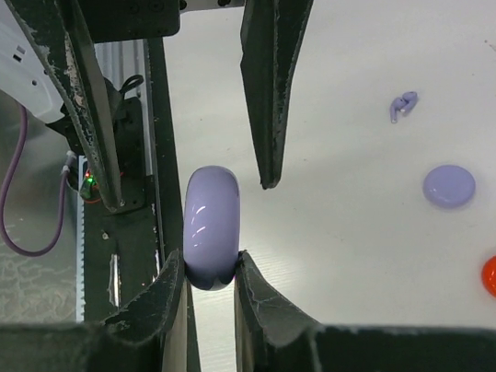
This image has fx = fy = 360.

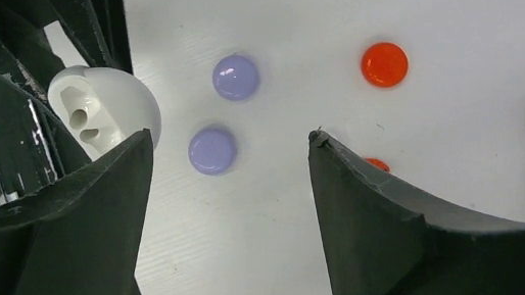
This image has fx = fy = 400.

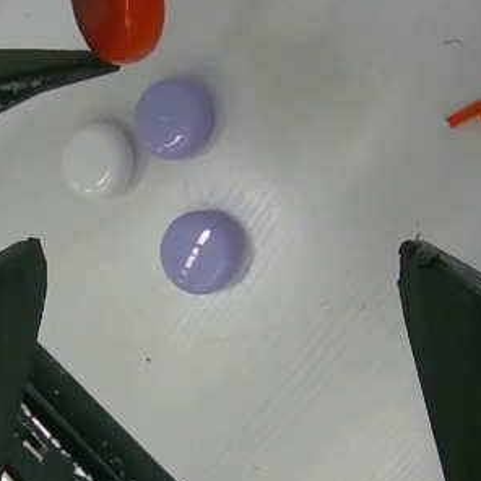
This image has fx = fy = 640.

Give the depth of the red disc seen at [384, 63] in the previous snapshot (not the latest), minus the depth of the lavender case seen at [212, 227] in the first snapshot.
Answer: 30.2 centimeters.
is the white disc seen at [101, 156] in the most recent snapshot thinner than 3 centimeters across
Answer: No.
